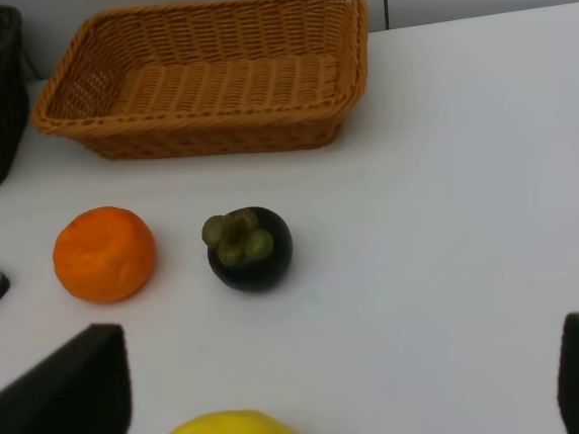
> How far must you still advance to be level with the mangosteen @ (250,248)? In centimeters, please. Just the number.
27.5
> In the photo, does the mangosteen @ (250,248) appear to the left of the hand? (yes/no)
Yes
